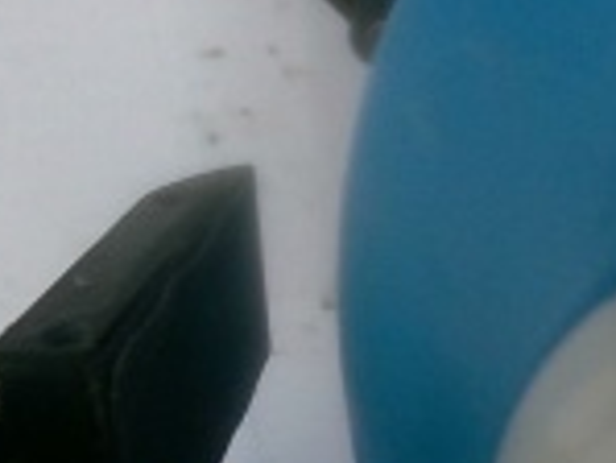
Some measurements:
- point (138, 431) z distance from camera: 9.0 centimetres
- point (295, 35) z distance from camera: 32.0 centimetres
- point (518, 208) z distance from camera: 7.6 centimetres
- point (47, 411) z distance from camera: 8.6 centimetres
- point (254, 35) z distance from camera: 32.5 centimetres
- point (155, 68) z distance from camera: 34.2 centimetres
